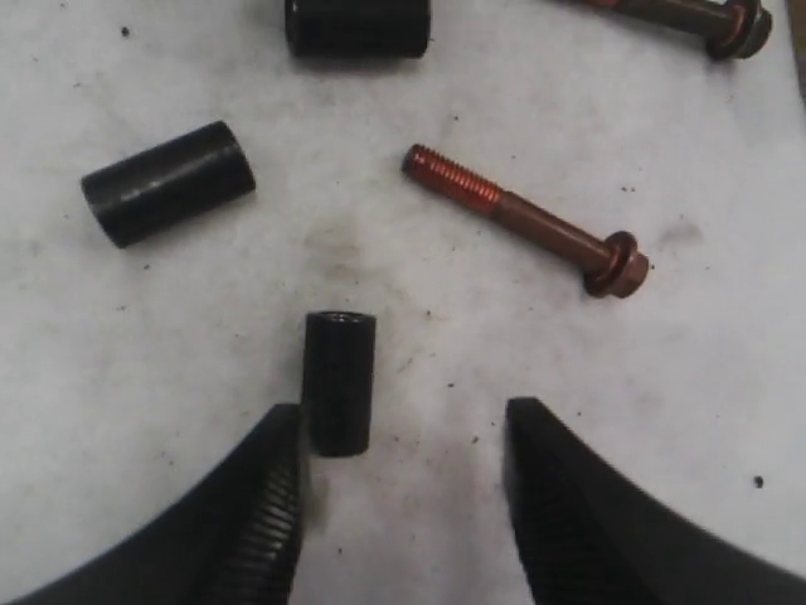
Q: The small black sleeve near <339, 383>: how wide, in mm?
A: 17 mm.
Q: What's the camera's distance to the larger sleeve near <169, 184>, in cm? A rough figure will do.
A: 13 cm.
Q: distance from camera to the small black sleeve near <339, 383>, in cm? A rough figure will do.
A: 15 cm.
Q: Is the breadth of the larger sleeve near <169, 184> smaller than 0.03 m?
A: Yes.
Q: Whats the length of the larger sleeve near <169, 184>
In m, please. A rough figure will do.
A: 0.03 m.
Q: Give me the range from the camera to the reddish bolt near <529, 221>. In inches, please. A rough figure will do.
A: 6 in.
